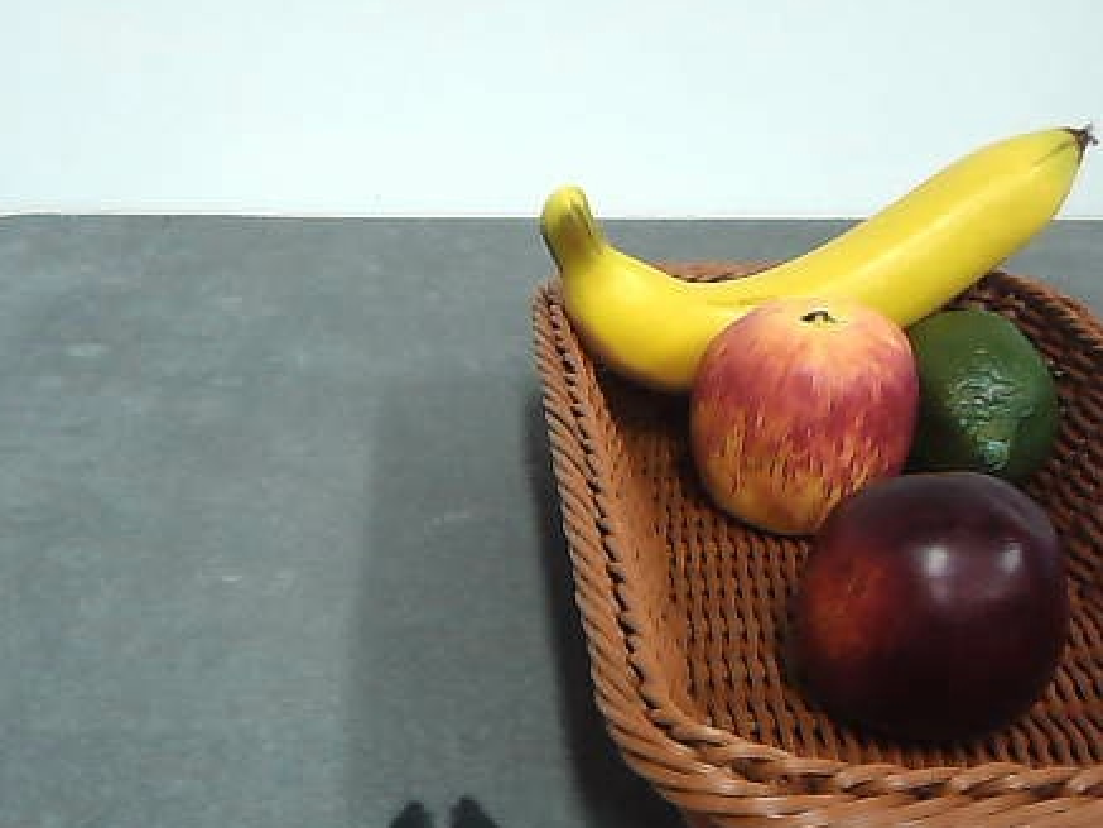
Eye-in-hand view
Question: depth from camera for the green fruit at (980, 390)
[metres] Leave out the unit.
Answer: 0.365

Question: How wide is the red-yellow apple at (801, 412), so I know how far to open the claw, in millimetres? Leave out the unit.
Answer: 68

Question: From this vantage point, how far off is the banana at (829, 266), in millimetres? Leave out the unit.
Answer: 403

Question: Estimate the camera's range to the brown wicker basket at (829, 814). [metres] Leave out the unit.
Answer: 0.205

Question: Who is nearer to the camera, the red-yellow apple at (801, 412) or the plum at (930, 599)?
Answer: plum

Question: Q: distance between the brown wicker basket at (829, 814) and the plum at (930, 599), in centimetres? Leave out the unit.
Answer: 8.1

